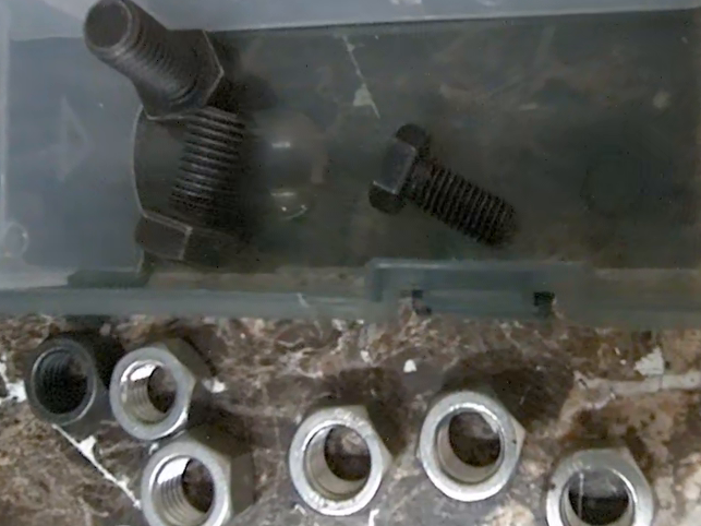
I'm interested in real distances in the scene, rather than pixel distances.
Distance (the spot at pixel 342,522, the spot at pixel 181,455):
4.2 centimetres
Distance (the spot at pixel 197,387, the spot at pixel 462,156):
8.4 centimetres
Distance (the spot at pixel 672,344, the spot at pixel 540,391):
3.3 centimetres
